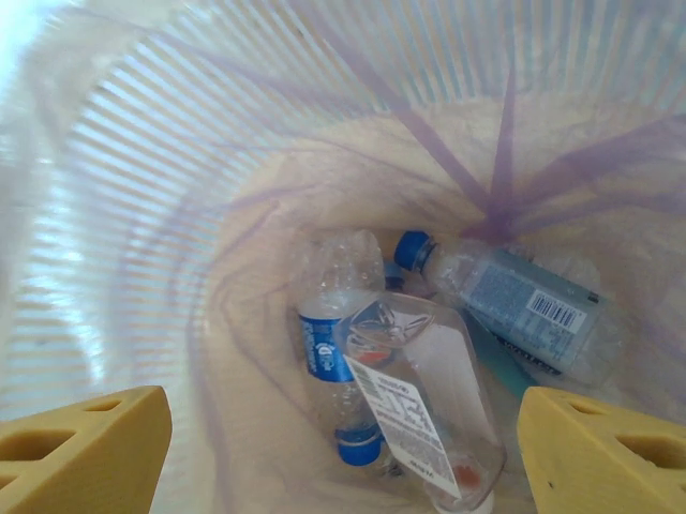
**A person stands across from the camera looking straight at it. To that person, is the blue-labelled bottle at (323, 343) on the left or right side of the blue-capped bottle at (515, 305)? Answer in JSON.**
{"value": "right"}

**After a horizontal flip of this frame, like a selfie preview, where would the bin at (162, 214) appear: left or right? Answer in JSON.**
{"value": "right"}

